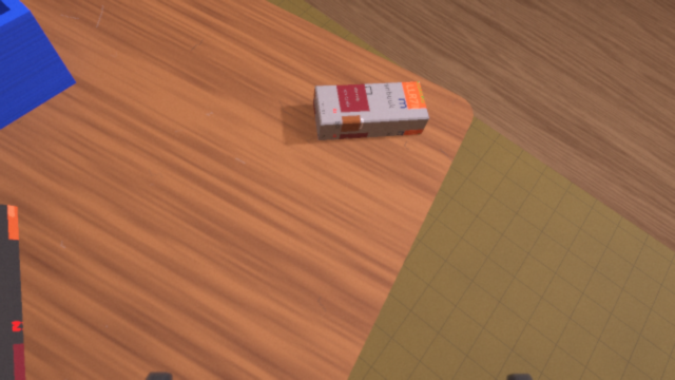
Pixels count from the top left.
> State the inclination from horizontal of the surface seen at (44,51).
90°
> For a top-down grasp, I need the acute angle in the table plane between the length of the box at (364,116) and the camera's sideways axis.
8°
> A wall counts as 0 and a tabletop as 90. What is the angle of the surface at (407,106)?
90°
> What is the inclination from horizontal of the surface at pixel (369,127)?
89°
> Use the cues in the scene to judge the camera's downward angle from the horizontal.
64°
